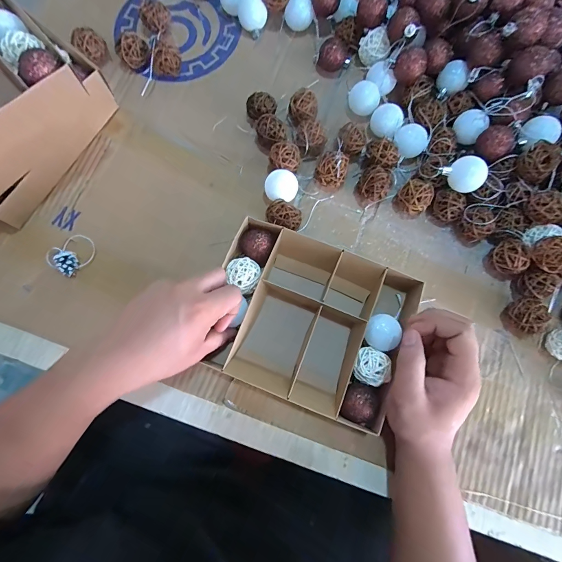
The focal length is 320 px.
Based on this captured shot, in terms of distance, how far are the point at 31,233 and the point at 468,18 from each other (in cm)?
57.7

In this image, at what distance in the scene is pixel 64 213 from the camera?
39.6 cm

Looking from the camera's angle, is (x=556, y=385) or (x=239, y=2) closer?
(x=556, y=385)

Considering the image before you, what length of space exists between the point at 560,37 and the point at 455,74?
11.0 centimetres

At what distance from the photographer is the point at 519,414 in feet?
1.163

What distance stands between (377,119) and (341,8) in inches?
6.81

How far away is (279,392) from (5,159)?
0.361 metres

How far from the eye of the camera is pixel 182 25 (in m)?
0.458

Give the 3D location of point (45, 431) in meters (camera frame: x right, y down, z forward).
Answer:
(-0.198, 0.126, 0.272)

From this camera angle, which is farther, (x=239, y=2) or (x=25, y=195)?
(x=239, y=2)

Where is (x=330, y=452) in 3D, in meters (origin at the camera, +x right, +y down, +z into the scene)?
(0.053, 0.183, 0.346)

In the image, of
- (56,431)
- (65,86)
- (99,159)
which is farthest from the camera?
(99,159)

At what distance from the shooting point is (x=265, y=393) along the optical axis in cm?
35.5

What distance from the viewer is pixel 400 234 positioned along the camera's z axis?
39.6 cm

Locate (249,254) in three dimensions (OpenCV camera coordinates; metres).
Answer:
(-0.035, -0.029, 0.357)

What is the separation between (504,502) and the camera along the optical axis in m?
0.335

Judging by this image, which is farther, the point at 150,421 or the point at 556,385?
the point at 150,421

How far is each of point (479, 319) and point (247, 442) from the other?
0.297m

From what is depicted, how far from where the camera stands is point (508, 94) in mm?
371

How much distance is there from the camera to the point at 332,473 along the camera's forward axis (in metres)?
0.341

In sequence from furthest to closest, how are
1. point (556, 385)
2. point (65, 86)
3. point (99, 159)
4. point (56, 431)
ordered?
point (99, 159) → point (556, 385) → point (65, 86) → point (56, 431)

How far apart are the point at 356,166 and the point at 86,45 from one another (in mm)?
380

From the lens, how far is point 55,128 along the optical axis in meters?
0.339
